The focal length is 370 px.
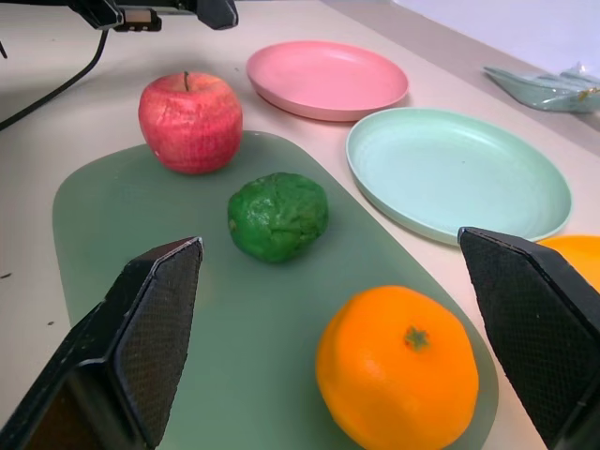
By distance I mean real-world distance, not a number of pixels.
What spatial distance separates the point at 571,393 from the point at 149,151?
1.071ft

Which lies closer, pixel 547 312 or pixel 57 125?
pixel 547 312

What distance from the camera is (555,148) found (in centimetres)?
41.0

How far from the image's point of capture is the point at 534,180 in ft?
1.09

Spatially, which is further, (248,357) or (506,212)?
(506,212)

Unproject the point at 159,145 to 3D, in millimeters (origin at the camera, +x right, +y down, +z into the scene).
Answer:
(-100, -58, 272)

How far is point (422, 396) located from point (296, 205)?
0.411 ft

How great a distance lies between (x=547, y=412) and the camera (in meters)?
0.07

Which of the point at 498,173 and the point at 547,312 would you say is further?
the point at 498,173

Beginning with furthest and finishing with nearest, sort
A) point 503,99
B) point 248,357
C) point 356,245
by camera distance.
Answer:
point 503,99
point 356,245
point 248,357

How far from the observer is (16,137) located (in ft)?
1.07

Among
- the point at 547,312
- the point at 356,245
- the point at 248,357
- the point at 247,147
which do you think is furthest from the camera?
the point at 247,147

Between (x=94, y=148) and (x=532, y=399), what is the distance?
1.151 feet

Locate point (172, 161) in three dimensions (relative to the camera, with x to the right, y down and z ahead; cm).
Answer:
(-9.3, -4.8, 28.0)

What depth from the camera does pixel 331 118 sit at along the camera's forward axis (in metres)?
0.38

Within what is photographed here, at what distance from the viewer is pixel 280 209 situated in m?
0.22

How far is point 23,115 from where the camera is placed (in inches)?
13.65

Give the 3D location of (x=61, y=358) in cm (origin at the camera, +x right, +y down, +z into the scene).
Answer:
(-3.6, 2.1, 5.6)

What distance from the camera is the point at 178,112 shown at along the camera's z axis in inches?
10.17

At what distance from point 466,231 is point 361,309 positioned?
0.287ft

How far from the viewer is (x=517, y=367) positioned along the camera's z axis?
0.07 metres

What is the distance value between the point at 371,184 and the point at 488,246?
24.1 centimetres

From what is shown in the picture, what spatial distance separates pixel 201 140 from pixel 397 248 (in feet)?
0.54
